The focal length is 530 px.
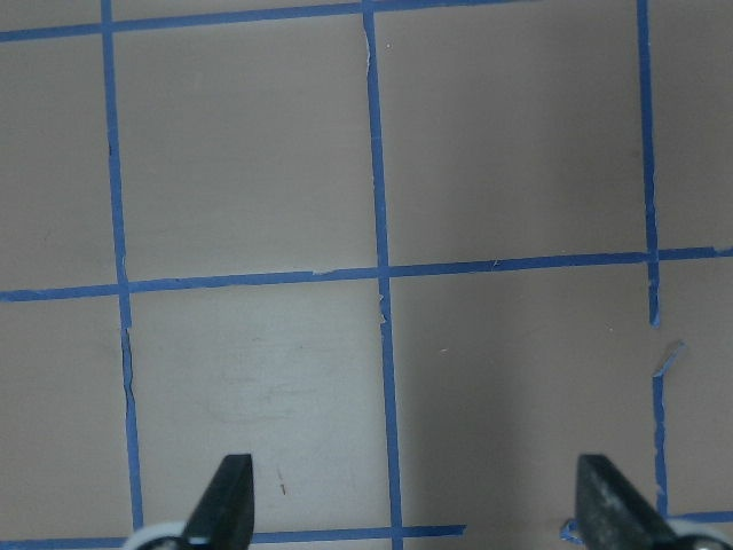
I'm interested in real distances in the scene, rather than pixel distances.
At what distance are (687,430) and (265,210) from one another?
1.417 feet

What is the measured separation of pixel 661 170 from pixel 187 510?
1.748ft

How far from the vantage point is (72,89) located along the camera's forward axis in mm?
488

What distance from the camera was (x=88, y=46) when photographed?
48.7 centimetres

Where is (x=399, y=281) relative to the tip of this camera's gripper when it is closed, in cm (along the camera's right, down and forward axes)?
(1.4, -5.4, 32.4)

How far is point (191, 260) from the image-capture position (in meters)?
0.488

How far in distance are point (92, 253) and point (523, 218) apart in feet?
1.303

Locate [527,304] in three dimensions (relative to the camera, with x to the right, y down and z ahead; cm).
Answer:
(14.3, 2.5, 48.1)

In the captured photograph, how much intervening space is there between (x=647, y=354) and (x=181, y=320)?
425mm

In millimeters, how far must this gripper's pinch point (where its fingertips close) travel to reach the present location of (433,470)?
350

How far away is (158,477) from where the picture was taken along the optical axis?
0.494 metres

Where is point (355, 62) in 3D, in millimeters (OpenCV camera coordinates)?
(-13, -194, 481)

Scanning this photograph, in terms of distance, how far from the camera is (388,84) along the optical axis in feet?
1.576

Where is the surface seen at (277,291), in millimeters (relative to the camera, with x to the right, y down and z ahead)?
(-84, 13, 487)

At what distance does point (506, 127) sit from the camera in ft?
1.569

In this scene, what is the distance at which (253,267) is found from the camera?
487mm

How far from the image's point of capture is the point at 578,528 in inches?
5.69

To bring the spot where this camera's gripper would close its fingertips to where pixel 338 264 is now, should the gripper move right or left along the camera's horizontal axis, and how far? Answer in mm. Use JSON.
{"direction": "left", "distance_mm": 41}

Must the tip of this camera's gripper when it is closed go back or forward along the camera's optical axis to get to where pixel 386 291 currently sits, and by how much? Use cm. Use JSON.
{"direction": "forward", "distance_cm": 32.4}

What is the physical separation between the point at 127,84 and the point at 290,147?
16.1cm

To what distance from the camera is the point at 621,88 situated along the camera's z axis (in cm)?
47.5

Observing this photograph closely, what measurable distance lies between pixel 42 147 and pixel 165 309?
0.189 metres
